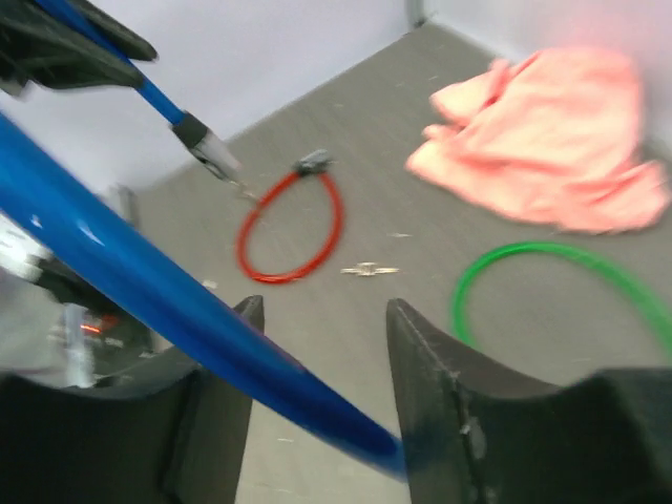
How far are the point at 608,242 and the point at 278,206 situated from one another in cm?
45.4

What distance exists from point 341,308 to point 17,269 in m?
0.42

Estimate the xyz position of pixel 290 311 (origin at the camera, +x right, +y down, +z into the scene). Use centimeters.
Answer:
(-5.3, 7.2, 54.9)

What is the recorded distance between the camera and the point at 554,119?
1.619 feet

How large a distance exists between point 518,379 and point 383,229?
1.658ft

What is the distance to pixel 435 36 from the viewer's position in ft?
2.63

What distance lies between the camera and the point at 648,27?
0.47 metres

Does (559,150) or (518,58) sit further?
(518,58)

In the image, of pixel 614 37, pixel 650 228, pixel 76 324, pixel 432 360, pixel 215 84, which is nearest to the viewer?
pixel 432 360

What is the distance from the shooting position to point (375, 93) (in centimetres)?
75.7

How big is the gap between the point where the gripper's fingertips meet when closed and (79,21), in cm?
23.4

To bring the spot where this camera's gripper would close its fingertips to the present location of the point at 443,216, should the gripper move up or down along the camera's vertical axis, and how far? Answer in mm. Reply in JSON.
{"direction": "up", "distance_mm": 72}

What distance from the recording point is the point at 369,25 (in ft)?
2.81

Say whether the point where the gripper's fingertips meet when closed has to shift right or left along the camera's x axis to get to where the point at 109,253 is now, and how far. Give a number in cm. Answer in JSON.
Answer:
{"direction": "left", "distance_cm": 3.6}

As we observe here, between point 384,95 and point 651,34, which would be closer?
point 651,34

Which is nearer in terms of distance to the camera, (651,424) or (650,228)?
(651,424)

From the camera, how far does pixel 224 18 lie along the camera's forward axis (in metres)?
0.73

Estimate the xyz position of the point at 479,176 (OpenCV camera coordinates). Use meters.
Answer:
(0.201, -0.108, 0.554)

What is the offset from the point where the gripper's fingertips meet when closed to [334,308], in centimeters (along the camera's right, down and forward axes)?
(0.8, 4.8, 38.1)

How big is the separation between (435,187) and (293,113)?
359 millimetres

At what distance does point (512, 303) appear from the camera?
0.46 metres

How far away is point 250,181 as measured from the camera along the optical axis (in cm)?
73.1

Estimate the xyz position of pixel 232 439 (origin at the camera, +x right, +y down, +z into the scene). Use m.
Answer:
(-0.024, 0.045, 0.101)

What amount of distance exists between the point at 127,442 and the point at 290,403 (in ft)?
0.14

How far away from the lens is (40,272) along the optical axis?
539 mm

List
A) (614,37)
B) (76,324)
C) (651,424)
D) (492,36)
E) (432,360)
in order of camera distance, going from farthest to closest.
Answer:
(492,36)
(76,324)
(614,37)
(432,360)
(651,424)

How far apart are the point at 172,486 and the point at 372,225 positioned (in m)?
0.53
